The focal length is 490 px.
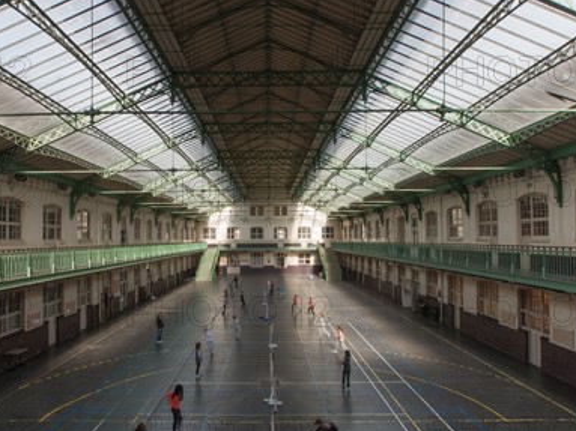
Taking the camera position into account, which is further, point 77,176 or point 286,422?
point 77,176

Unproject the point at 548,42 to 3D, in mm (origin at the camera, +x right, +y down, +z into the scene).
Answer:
(6737, -4471, 12983)

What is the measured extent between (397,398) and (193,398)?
6.71 meters

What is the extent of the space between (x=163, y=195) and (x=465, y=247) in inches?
1010

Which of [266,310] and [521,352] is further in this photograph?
[266,310]

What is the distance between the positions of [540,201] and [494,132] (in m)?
4.38

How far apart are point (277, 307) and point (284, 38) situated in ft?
72.0

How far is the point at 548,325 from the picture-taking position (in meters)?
19.4

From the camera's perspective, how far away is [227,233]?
66730 millimetres

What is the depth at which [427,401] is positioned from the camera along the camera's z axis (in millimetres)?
15590

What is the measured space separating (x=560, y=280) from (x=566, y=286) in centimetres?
48

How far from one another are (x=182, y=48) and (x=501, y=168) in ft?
46.8

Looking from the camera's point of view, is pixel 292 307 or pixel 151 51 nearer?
pixel 151 51

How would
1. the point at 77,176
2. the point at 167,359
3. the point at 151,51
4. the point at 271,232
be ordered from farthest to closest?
1. the point at 271,232
2. the point at 77,176
3. the point at 167,359
4. the point at 151,51

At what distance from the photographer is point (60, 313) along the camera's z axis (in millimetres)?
24374

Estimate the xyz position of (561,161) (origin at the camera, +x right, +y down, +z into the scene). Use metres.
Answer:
(10.41, -2.04, 18.92)

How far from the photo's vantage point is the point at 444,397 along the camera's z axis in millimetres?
16071

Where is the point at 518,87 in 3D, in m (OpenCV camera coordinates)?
(7.18, -3.98, 15.58)

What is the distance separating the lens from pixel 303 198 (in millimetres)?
55925

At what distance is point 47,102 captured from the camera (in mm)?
16466

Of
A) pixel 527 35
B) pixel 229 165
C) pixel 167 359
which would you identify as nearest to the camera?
pixel 527 35

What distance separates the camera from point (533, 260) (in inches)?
671

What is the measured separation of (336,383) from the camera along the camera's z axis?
1736 centimetres
